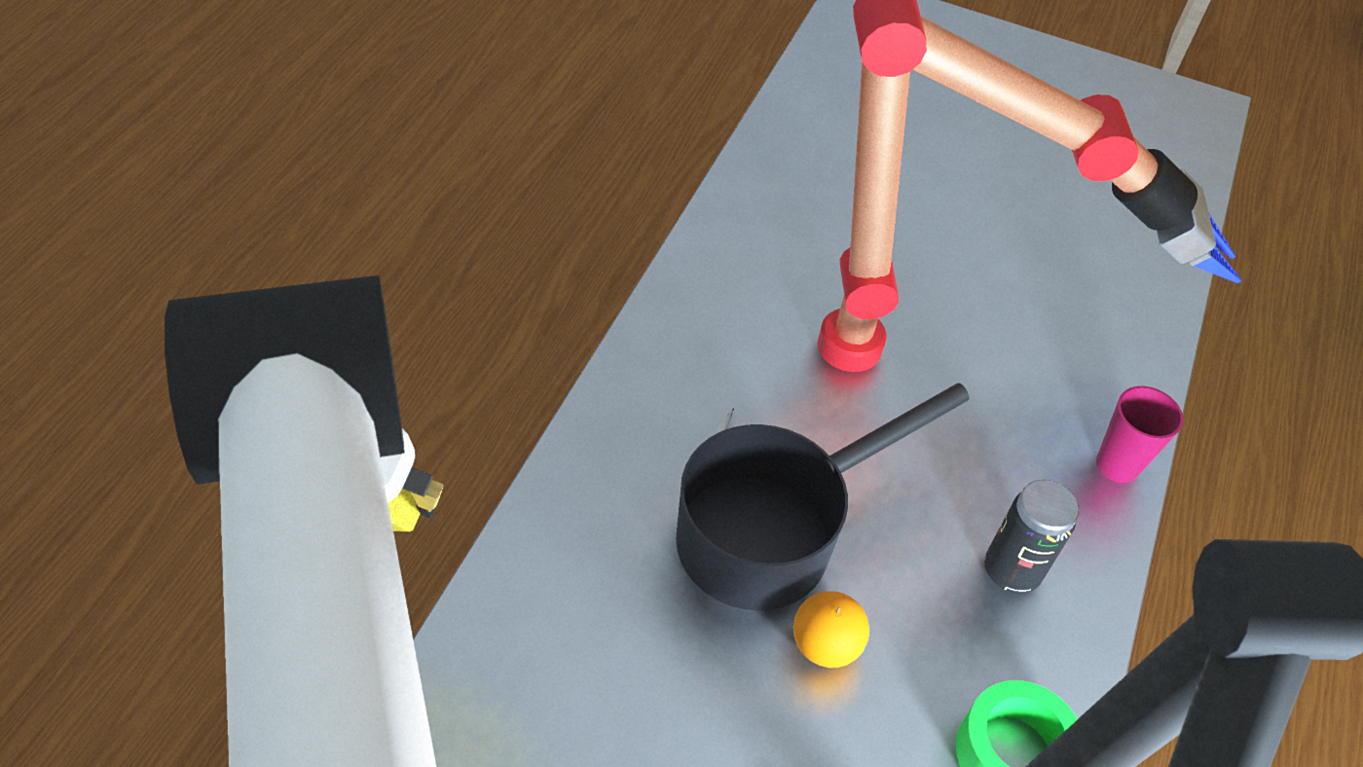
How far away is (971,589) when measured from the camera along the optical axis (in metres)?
1.326

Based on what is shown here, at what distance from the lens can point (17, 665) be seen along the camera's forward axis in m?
2.088

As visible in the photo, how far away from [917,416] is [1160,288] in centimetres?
50.7

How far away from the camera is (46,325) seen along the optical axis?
2532 mm

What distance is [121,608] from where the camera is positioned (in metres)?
2.166

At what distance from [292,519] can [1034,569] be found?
0.901 metres

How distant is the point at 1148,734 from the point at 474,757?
0.680 meters

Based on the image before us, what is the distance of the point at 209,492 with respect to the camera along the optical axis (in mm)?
2324

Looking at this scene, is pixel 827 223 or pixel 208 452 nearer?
pixel 208 452

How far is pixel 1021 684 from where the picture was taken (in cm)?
120.9

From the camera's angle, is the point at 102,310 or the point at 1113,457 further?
the point at 102,310

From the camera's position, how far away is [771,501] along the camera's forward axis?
1369mm

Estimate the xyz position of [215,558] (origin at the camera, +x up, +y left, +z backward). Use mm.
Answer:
(-311, 830, -2240)

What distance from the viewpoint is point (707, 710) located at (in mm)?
1218

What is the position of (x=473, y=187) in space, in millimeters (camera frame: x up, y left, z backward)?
(449, 476, -2878)

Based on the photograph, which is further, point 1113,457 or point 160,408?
point 160,408

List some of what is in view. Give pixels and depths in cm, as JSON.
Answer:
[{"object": "pot", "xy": [774, 506], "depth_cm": 136.5}]

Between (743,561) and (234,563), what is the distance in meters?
0.703
